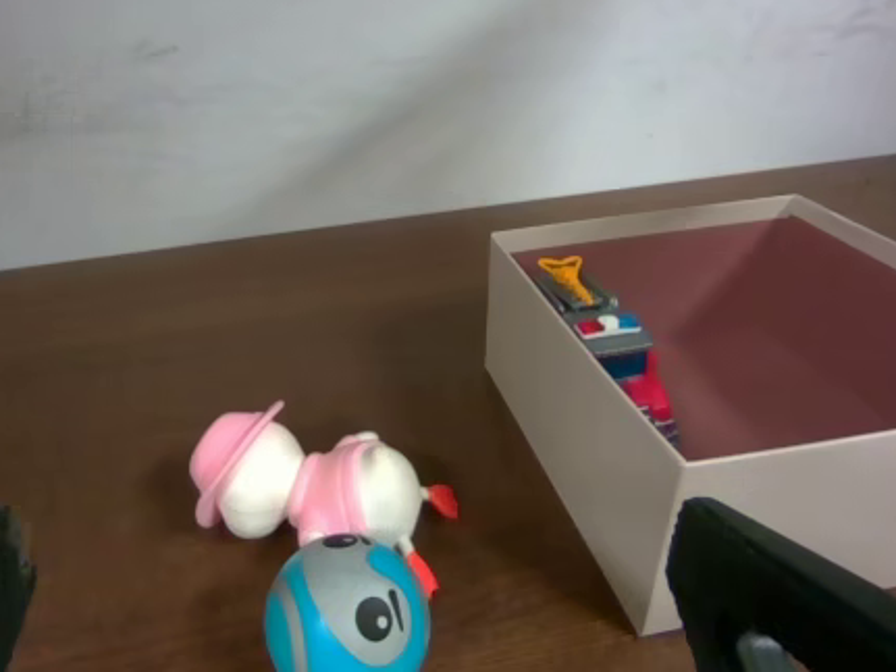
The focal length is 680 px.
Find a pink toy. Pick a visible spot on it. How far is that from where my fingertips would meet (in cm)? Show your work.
Where the fingertips would meet: pixel (350, 538), depth ≈ 9.5 cm
Pink toy: pixel (346, 492), depth ≈ 28.4 cm
Forward = object depth - fingertip depth = 28.4 - 9.5 = 18.9 cm
Right of the fingertips ≈ -0.4 cm
Down from the fingertips ≈ 4.7 cm
Straight-line distance = sqrt(forward^2 + right^2 + down^2) = sqrt(18.9^2 + (-0.4)^2 + 4.7^2) = 19.5 cm
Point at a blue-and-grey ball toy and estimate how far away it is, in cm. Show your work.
Location: (346, 602)
Edges: (267, 603), (425, 603)
Apparent size = 425 - 267 = 158 px
Physical size ≈ 5.5 cm
Distance from the camera = focal length * physical size / apparent size = 680 * 5.5 / 158 = 23.7 cm
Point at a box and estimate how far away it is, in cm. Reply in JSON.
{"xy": [836, 348], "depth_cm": 37.3}
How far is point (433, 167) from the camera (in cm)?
63.3
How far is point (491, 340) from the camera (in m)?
0.416
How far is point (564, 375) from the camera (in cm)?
31.3
